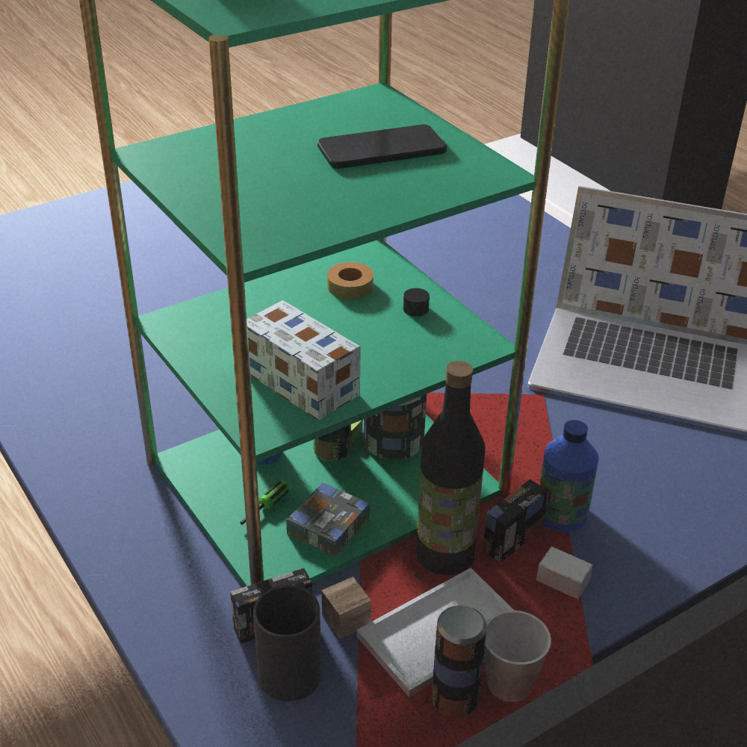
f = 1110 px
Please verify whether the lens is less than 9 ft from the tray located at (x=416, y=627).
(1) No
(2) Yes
2
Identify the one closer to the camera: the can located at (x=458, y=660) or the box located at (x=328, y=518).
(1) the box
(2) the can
2
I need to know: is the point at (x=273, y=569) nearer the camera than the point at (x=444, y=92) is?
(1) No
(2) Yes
2
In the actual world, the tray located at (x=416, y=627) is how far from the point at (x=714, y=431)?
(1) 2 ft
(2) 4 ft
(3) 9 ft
1
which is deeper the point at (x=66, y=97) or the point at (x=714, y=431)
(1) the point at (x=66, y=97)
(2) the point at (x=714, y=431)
1
